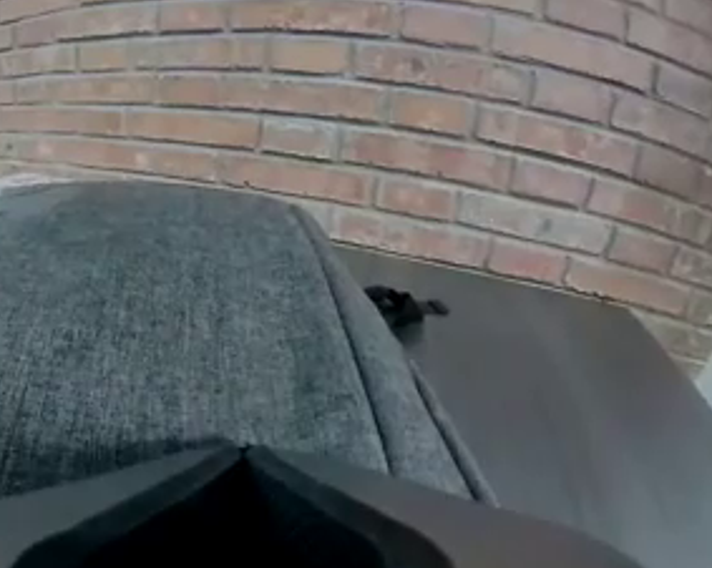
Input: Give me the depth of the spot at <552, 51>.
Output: 45.0 centimetres
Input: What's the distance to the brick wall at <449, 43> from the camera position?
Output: 45.8 centimetres
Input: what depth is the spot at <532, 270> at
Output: 56.7 centimetres
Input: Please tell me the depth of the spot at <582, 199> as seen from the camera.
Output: 52.2 centimetres
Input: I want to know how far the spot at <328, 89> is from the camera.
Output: 49.2 centimetres
